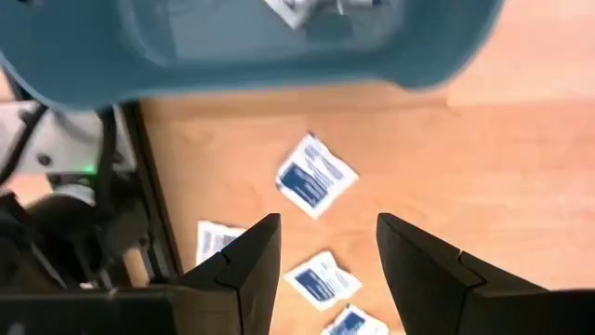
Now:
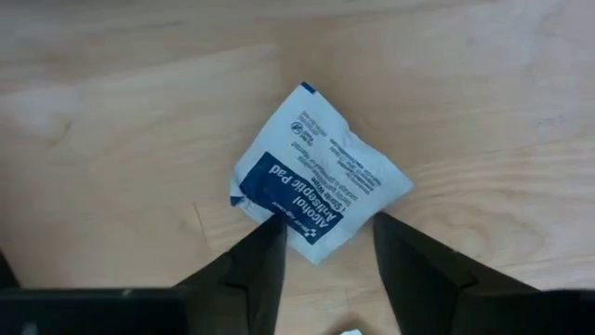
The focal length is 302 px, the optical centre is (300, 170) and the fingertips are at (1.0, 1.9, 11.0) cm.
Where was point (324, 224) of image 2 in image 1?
[319, 197]
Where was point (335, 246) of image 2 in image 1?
[323, 210]
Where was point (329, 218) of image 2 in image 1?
[321, 193]
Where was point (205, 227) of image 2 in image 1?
[262, 193]
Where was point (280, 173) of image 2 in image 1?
[298, 172]
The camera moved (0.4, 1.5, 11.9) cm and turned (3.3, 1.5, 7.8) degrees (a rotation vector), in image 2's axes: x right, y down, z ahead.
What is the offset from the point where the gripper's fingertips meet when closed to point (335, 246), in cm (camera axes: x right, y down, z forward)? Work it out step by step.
In image 1: (323, 210)
Lens distortion: small
Without the rotation = (323, 210) rotated by (-3.3, -1.5, -7.8) degrees = (322, 225)
Parallax in y = 225 - 246 = -21 px
Pixels from centre = 225 - 170 = 55 px
Depth = (focal length · move down - pixels from centre · move ahead) / parallax = (302 · 1.5 - 55 · 11.9) / (-21) = (453 - 654.5) / (-21) = -201.5 / (-21) = 9.6 cm
Right of the camera = (x - centre x) · depth / focal length = (335 - 300) · 9.6 / 302 = 1.1 cm
Down from the camera = (y - centre y) · depth / focal length = (246 - 170) · 9.6 / 302 = 2.4 cm
Offset = (right, down, depth) - fingertips = (1.1, 2.4, 9.6) - (1.0, 1.9, 11.0) = (0.1, 0.5, -1.4) cm
Would the fingertips close on that exact spot? yes
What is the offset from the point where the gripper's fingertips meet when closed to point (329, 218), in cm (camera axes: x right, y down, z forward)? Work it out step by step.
In image 1: (321, 193)
Lens distortion: small, but the point shifts too little to triangulate reliably
Depth by eye ≈ 9.7 cm
Right of the camera = (x - centre x) · depth / focal length = (329 - 300) · 9.7 / 302 = 0.9 cm
Down from the camera = (y - centre y) · depth / focal length = (218 - 170) · 9.7 / 302 = 1.5 cm
Offset = (right, down, depth) - fingertips = (0.9, 1.5, 9.7) - (1.0, 1.9, 11.0) = (-0.1, -0.4, -1.3) cm
Would the fingertips close on that exact spot? yes
